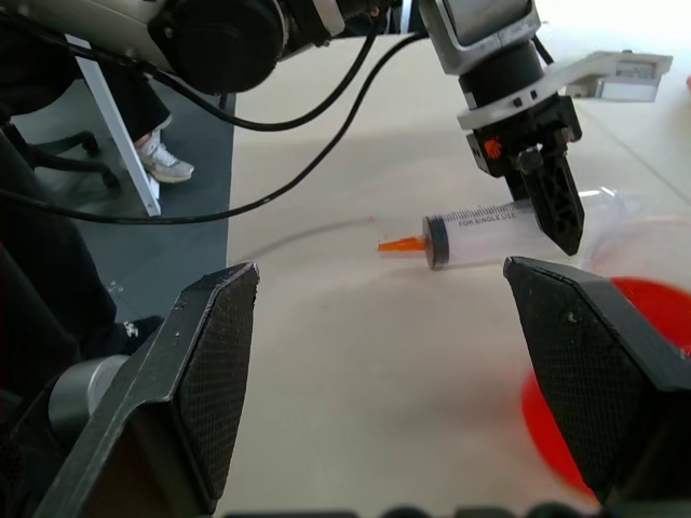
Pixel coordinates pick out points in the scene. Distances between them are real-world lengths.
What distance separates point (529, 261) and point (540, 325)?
0.057ft

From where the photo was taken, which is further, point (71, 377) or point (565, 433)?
point (71, 377)

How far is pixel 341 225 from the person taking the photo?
1.117 feet

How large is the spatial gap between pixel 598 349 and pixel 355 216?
28.5 cm

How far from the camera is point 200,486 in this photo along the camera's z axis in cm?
6.5

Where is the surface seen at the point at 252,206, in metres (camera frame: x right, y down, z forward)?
(-0.070, -0.041, 0.351)

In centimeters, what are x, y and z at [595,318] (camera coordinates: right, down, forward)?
(4.1, 1.0, 6.8)

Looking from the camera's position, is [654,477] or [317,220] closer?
[654,477]

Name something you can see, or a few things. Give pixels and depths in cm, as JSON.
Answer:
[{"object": "syringe", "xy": [509, 228], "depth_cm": 27.1}]

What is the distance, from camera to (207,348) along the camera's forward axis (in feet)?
0.226

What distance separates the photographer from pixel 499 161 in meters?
0.262

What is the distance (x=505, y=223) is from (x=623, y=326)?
0.714 feet

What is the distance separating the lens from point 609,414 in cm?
6.5

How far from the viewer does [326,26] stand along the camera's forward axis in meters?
0.239

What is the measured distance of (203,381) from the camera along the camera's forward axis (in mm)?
66

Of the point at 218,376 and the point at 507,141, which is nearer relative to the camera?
the point at 218,376

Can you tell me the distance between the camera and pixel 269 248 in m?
0.326

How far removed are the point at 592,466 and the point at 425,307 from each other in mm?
213
